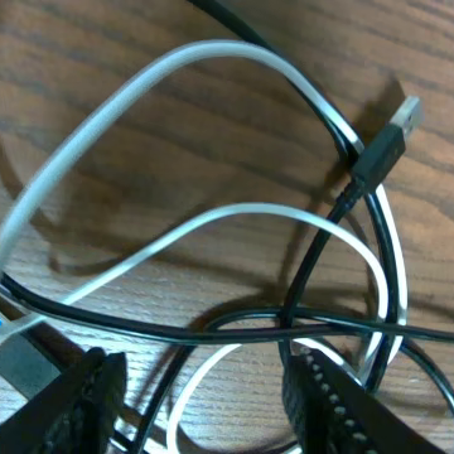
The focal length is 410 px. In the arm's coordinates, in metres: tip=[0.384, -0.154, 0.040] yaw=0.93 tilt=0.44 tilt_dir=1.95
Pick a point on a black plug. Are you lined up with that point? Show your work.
Black plug: pixel (382, 149)
Spot straight below the gripper: (169, 313)
Error right in the picture ≈ 0.070 m
Error up in the picture ≈ 0.057 m
Picture right, in the arm's axes = (cos(yaw), sin(yaw)) = (cos(0.93), sin(0.93)) = (0.598, 0.802)
Picture up, in the arm's axes = (-sin(yaw), cos(yaw)) = (-0.802, 0.598)
Move = error right · picture right + error up · picture up = 0.070 · (0.598, 0.802) + 0.057 · (-0.802, 0.598) = (-0.004, 0.090) m
Goal = tip + move = (0.384, -0.154) + (-0.004, 0.090) = (0.380, -0.064) m
Distance to move = √((-0.004)² + 0.090²) = 0.090 m
Lined up (within 0.02 m)? 0.090 ≥ 0.02, so no
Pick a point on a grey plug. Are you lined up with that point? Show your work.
Grey plug: pixel (10, 351)
Spot straight below the gripper: (169, 313)
Error right in the picture ≈ -0.050 m
Error up in the picture ≈ -0.008 m
Picture right, in the arm's axes = (cos(yaw), sin(yaw)) = (cos(0.93), sin(0.93)) = (0.598, 0.802)
Picture up, in the arm's axes = (-sin(yaw), cos(yaw)) = (-0.802, 0.598)
Move = error right · picture right + error up · picture up = -0.050 · (0.598, 0.802) + (-0.008) · (-0.802, 0.598) = (-0.023, -0.045) m
Goal = tip + move = (0.384, -0.154) + (-0.023, -0.045) = (0.361, -0.199) m
Distance to move = √((-0.023)² + (-0.045)²) = 0.051 m
Lined up (within 0.02 m)? 0.051 ≥ 0.02, so no
